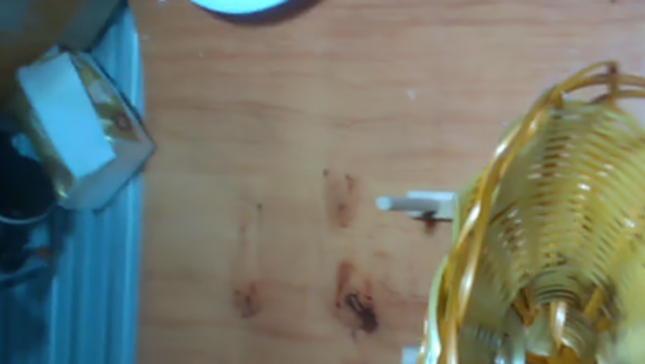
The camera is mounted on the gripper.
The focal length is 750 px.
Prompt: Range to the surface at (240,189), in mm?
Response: About 621 millimeters.

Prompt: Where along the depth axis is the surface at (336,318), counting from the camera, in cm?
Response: Maybe 58 centimeters.

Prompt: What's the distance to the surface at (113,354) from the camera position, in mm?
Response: Somewhere near 677 millimeters.

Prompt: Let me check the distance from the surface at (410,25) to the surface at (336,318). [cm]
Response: Best guess: 23 centimeters.

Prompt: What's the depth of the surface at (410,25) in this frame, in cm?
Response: Maybe 56 centimeters.

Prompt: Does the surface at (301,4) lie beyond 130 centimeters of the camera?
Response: No

